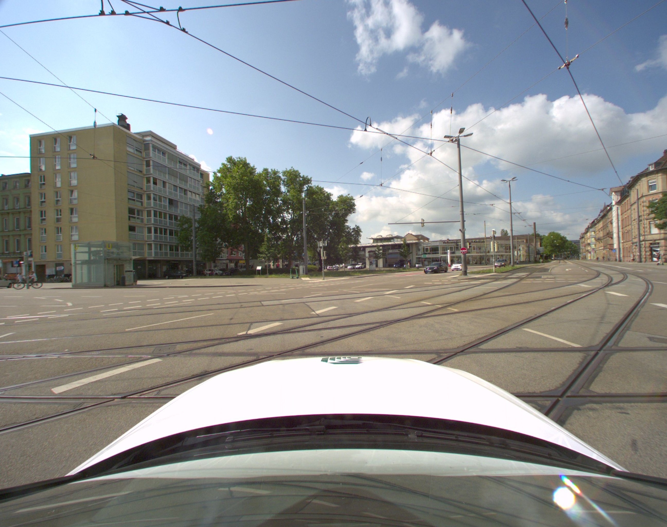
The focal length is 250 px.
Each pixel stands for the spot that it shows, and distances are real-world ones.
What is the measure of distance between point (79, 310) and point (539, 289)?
2042 centimetres

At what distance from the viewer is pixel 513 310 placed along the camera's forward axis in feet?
23.8

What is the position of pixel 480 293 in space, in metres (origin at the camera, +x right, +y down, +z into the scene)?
(6.48, 1.41, 11.38)

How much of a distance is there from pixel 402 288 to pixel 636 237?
65473 mm

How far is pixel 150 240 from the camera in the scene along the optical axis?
1597 inches

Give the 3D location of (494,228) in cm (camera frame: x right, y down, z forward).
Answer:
(1730, -363, 2767)

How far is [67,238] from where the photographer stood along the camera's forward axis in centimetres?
3775

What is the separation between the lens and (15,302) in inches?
549

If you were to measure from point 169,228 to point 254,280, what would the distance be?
25.9m

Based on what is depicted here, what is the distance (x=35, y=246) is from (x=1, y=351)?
5288cm

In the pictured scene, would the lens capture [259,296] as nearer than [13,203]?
Yes

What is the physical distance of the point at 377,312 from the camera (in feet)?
25.5

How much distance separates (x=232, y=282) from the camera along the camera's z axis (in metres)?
26.9

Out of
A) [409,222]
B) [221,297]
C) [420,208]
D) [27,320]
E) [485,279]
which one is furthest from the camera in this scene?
[409,222]

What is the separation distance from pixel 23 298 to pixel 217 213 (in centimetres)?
2538

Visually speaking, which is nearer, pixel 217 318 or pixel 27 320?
pixel 217 318

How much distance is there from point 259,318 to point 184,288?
57.2ft

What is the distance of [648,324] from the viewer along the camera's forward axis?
5.40 metres

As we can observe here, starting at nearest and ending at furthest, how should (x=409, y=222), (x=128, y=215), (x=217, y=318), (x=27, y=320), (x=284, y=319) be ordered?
(x=284, y=319) → (x=217, y=318) → (x=27, y=320) → (x=409, y=222) → (x=128, y=215)

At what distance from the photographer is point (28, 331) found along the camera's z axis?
6730mm

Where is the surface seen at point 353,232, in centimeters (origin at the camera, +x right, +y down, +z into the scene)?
(329, -634, 5445)

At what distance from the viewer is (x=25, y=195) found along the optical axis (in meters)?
39.5

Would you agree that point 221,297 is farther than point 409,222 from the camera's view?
No
